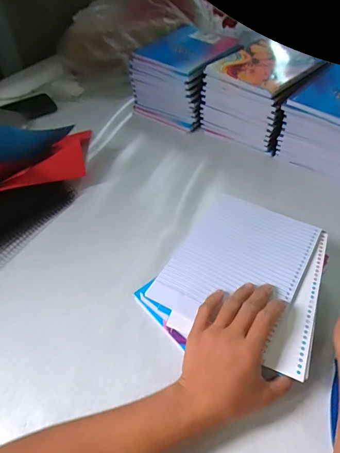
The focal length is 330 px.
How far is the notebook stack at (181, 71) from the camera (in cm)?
73.1
